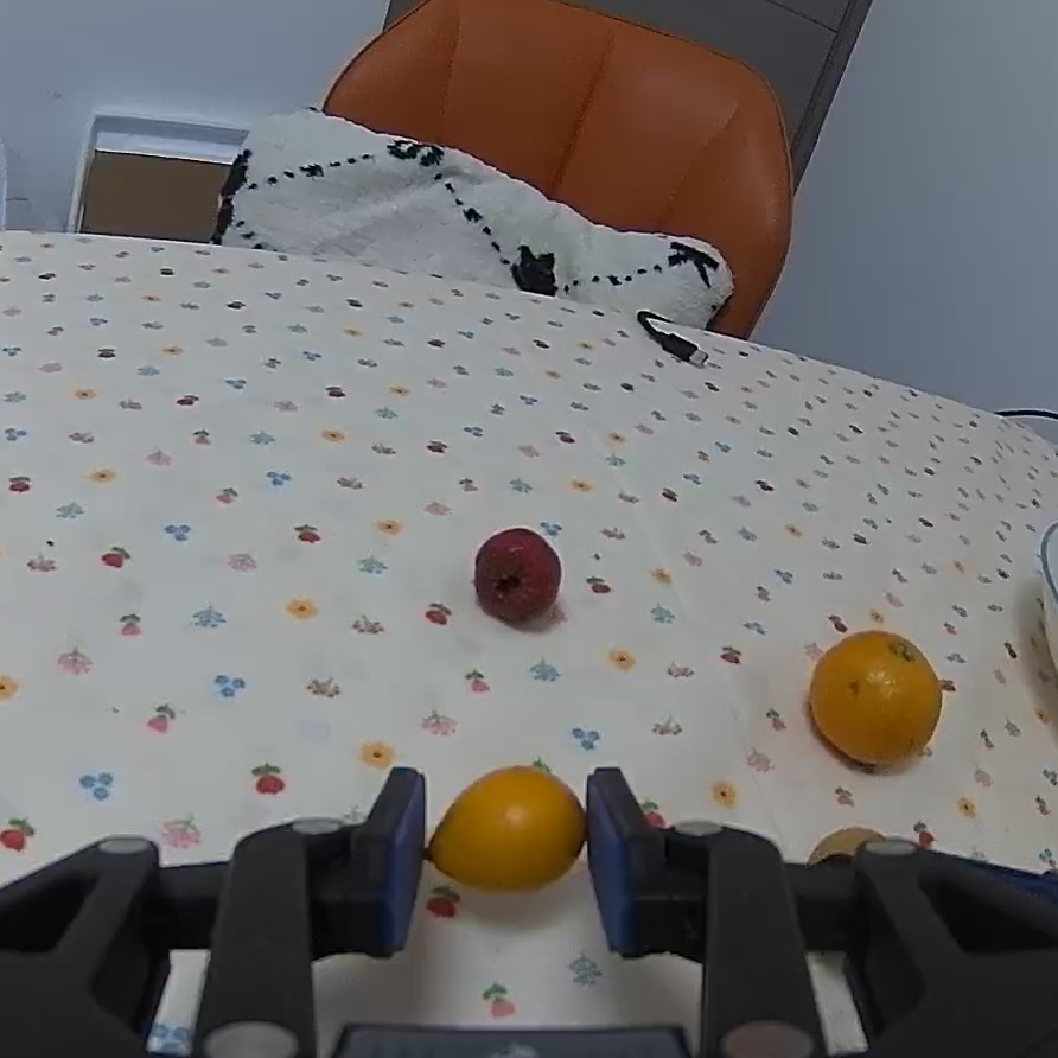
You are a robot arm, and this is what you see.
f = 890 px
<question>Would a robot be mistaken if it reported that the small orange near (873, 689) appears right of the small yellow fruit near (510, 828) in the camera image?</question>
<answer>no</answer>
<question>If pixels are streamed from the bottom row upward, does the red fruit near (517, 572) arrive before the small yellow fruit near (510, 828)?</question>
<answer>no</answer>
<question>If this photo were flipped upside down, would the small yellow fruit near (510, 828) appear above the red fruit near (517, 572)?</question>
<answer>yes</answer>
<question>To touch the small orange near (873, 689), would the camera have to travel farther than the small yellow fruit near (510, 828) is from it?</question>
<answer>yes</answer>
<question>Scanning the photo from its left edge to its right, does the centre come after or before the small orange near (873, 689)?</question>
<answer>before</answer>
